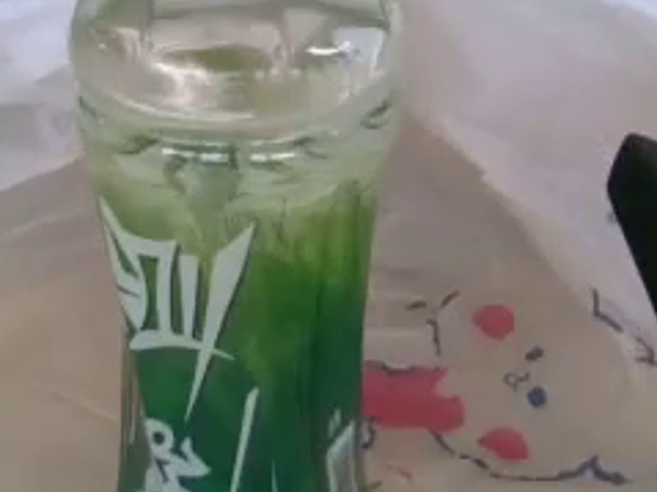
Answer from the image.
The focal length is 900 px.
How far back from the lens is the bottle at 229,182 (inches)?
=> 7 inches.
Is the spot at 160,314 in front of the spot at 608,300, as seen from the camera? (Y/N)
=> Y.
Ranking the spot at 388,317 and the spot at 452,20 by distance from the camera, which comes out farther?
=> The spot at 388,317.
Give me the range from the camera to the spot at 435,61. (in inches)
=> 11 inches.
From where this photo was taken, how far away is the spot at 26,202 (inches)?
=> 12 inches.
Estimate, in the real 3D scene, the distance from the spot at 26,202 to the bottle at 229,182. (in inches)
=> 6 inches.
